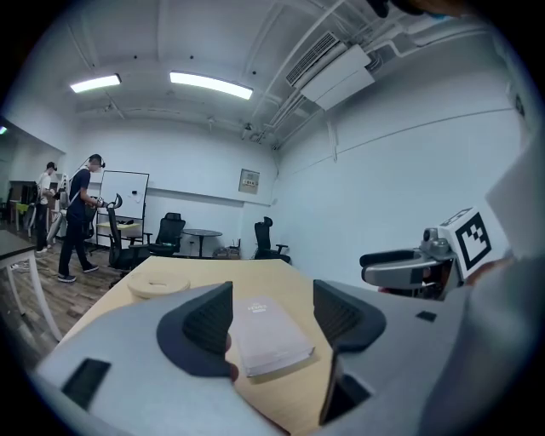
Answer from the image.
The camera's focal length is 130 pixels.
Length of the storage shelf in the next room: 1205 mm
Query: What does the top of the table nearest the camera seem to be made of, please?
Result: Light wood or wood-effect laminate.
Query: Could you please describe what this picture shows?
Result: A gripper's jaws are held over a pale book on a light-coloured table, in a white-walled room with office chairs, a whiteboard and two people standing on the left.
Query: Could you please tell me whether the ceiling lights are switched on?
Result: Yes, they are on.
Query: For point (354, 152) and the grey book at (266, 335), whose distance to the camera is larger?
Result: point (354, 152)
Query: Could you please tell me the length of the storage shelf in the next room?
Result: The storage shelf in the next room is 1205 mm long.
